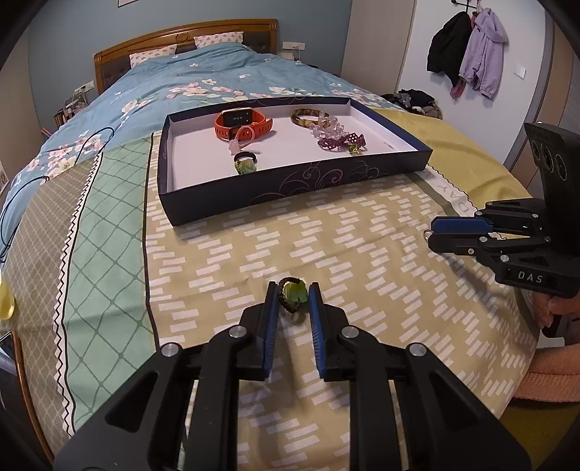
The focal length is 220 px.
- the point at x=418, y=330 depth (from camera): 11.8 cm
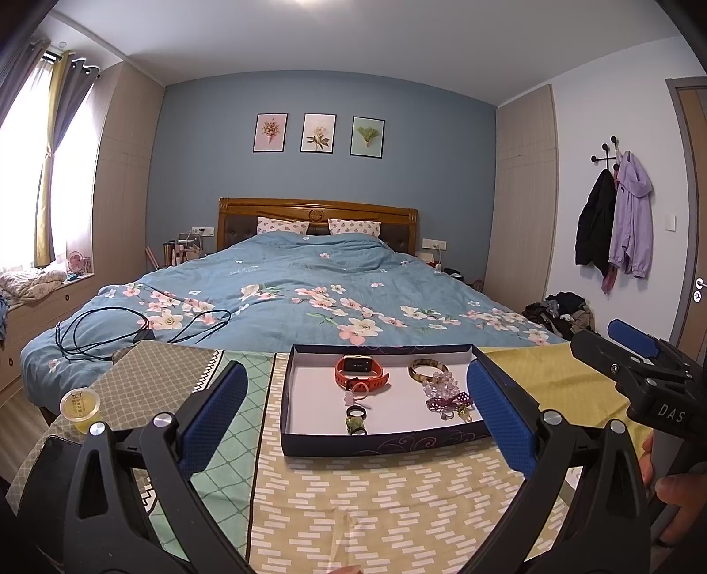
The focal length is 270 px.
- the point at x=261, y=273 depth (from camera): 106.3 cm
